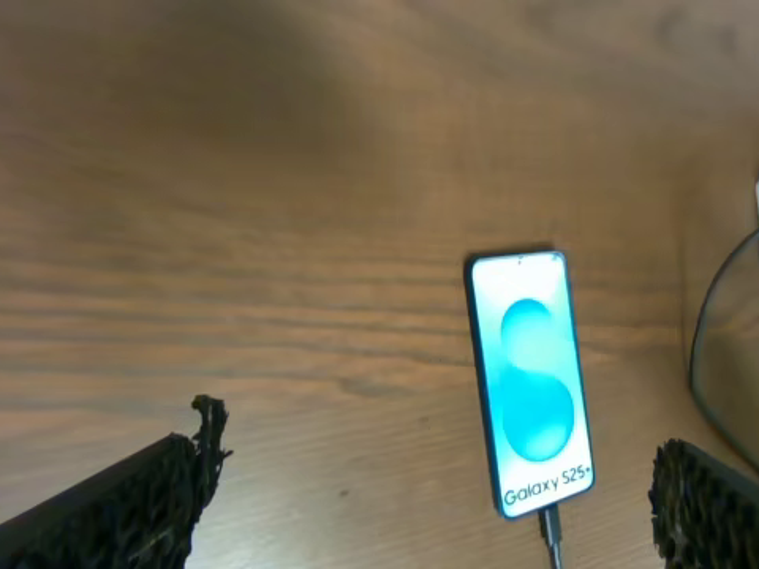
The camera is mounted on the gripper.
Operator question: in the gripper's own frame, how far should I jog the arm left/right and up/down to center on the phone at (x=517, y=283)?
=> In the tool frame, pointing the fingers straight at the phone at (x=517, y=283) calls for a shift of 5.3 cm to the right and 6.6 cm down.
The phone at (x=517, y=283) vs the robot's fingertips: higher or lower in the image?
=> In the image, the phone at (x=517, y=283) appears higher than the robot's fingertips.
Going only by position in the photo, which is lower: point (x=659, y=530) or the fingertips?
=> Point (x=659, y=530) is lower in the photo.
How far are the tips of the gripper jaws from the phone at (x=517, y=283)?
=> The distance separating the phone at (x=517, y=283) from the fingertips is 22.8 cm.
